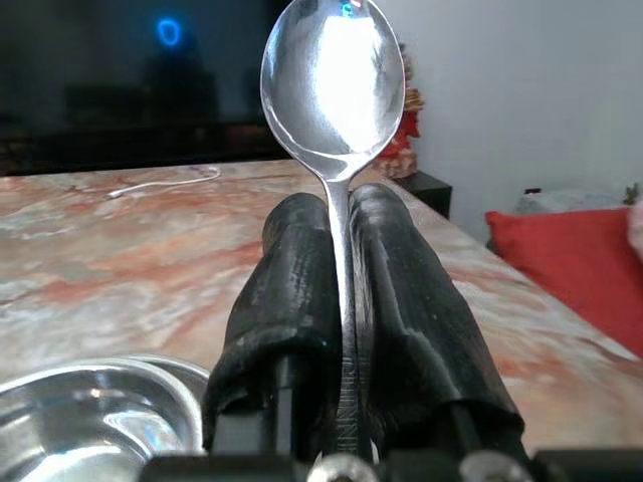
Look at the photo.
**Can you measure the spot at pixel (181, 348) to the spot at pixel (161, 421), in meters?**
0.109m

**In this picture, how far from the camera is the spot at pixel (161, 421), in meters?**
0.199m

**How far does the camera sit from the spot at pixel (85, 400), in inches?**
8.4in

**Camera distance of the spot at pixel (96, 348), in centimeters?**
30.5cm

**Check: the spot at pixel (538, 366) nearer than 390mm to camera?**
yes

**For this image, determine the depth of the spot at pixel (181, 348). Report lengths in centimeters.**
30.4cm

